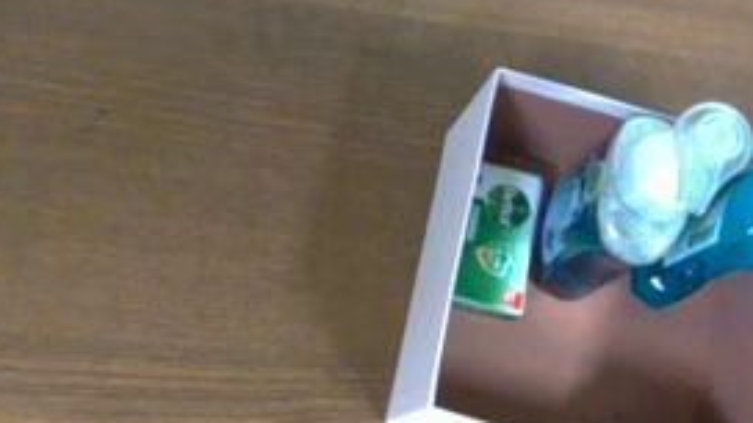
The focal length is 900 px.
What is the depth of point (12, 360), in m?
0.507
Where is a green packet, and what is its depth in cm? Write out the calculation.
Pixel: (505, 194)
Endpoints: (487, 310), (513, 169)
Size in pixels = √((513 − 487)² + (310 − 169)²) = 143 px
Actual size ≈ 8.9 cm
Distance from the camera = focal length × actual size ÷ size in pixels = 900 × 8.9 ÷ 143 = 56.0 cm
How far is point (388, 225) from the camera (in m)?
0.554
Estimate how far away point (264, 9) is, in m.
0.578
